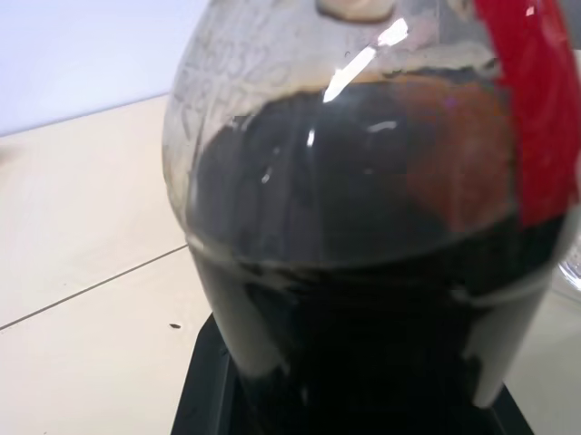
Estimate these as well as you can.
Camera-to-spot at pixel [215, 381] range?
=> 6.3 centimetres
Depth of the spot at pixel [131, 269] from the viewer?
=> 22.9 centimetres
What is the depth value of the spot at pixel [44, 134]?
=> 45.3 centimetres
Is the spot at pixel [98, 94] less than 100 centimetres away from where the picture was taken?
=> yes
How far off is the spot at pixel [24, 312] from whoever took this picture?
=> 20.4 centimetres
